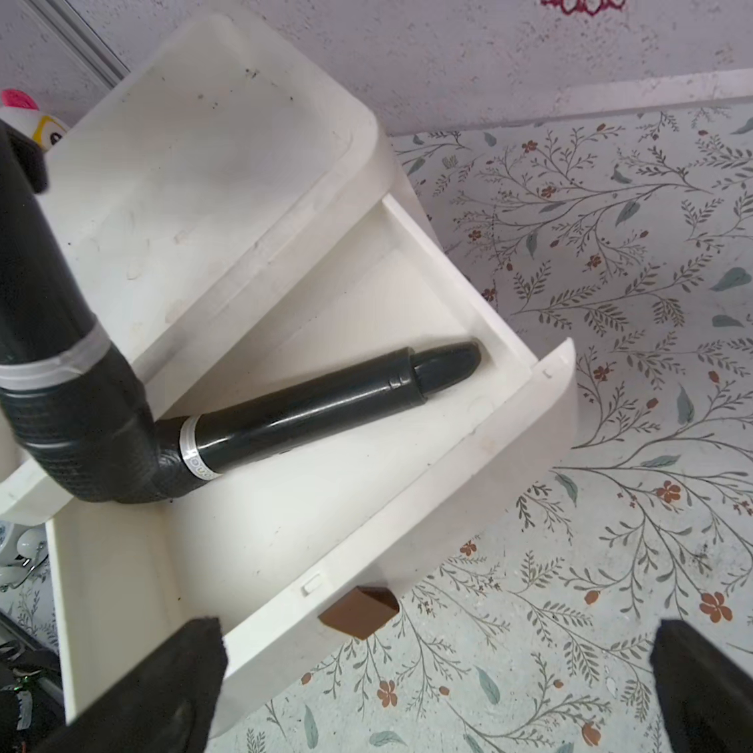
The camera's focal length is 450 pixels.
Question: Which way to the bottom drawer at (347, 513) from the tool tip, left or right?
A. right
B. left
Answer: B

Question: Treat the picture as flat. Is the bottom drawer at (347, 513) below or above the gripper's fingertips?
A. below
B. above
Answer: B

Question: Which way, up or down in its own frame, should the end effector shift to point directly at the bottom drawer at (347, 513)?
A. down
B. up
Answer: A

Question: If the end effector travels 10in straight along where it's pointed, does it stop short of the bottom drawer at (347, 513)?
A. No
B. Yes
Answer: A

